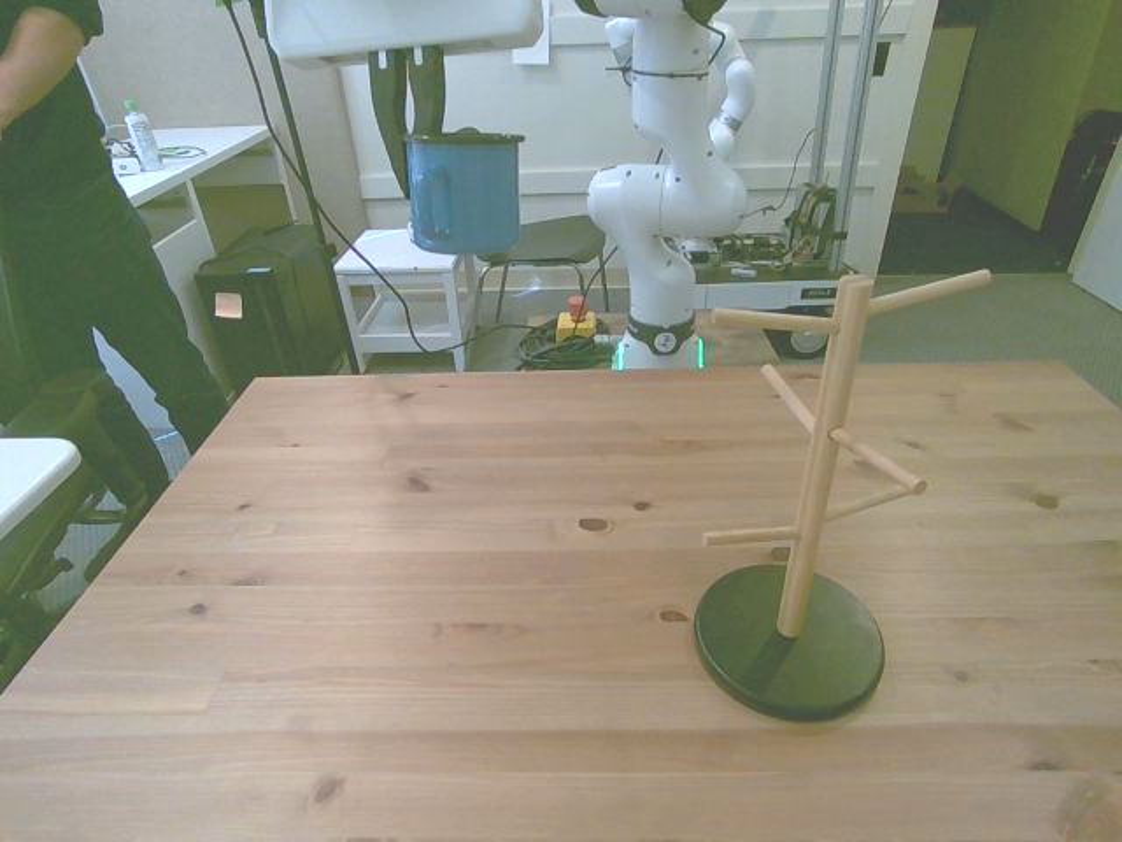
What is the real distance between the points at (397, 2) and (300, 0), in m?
0.074
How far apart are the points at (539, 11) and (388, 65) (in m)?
0.113
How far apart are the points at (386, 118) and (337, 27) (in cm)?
6.8
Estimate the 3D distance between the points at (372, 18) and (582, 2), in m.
0.514
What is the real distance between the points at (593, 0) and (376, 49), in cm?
50.5
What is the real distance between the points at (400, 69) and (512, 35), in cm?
8.8
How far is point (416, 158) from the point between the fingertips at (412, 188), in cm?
2.4
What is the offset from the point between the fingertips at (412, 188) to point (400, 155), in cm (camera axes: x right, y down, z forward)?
-0.6, -1.9, -1.5
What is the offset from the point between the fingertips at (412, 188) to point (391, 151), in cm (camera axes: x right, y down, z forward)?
-1.2, -2.2, -1.4
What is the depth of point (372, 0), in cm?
47.8
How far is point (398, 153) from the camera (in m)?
0.504
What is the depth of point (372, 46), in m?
0.487
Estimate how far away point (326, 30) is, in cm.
48.9
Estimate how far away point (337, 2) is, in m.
0.484
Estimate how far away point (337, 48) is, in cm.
49.2
